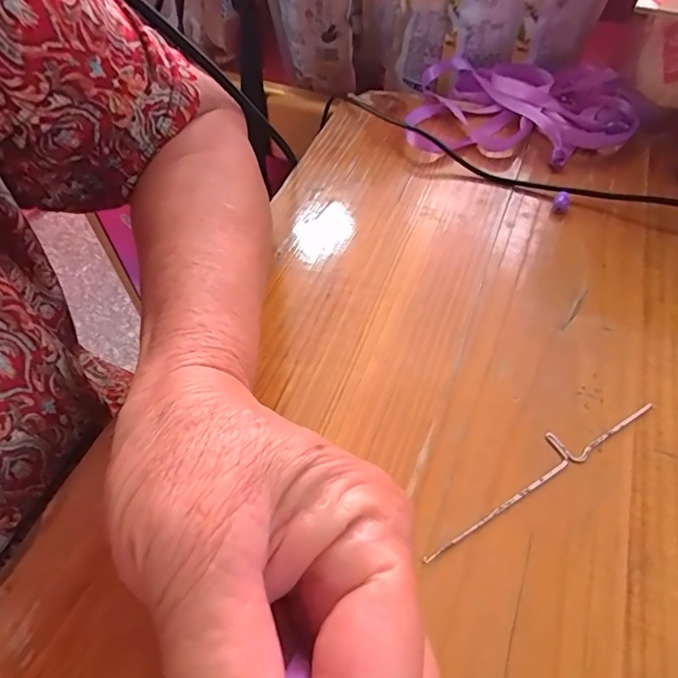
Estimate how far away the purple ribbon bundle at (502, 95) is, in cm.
36.4
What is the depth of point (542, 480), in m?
0.21
